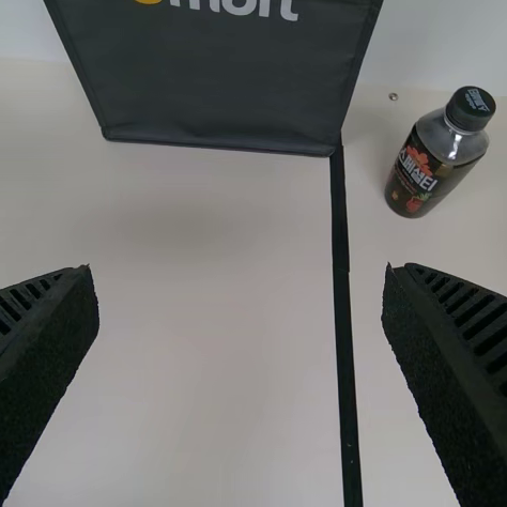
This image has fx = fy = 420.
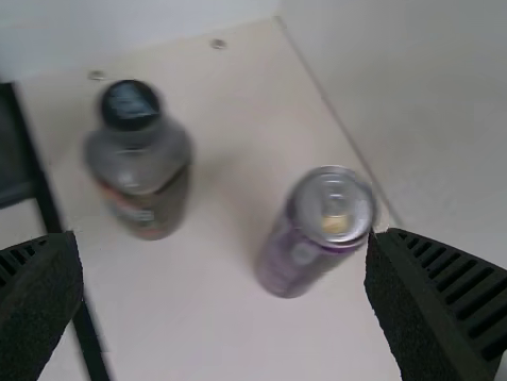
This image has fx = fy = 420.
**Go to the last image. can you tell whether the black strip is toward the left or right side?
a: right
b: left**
b: left

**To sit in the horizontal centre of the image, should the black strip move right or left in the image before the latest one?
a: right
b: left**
b: left

